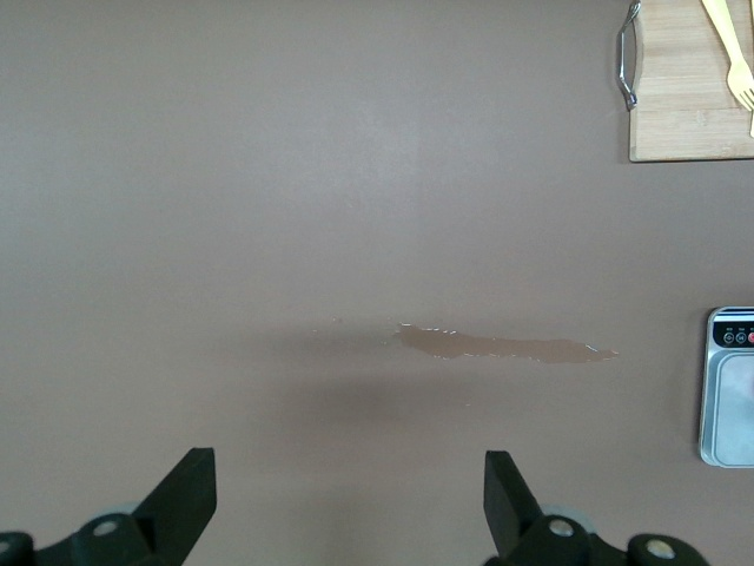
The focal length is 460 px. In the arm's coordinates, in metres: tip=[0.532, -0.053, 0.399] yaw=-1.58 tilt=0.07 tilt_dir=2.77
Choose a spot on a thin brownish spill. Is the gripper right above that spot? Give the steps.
Thin brownish spill: pixel (445, 344)
Where the gripper would land: (381, 286)
Offset right in the image: about 0.080 m
Offset up in the image: about -0.075 m
Image right, in the arm's axes = (cos(yaw), sin(yaw)) = (cos(-1.58), sin(-1.58)) = (-0.009, -1.000)
Image up, in the arm's axes = (-sin(yaw), cos(yaw)) = (1.000, -0.009)
Move = offset right * image right + offset up * image up = 0.080 * (-0.009, -1.000) + (-0.075) * (1.000, -0.009) = (-0.076, -0.079) m
New position = tip + move = (0.532, -0.053) + (-0.076, -0.079) = (0.456, -0.132) m
Length of the move = sqrt((-0.076)^2 + (-0.079)^2) = 0.110 m
Lined up (within 0.02 m)? 0.110 >= 0.02, so no
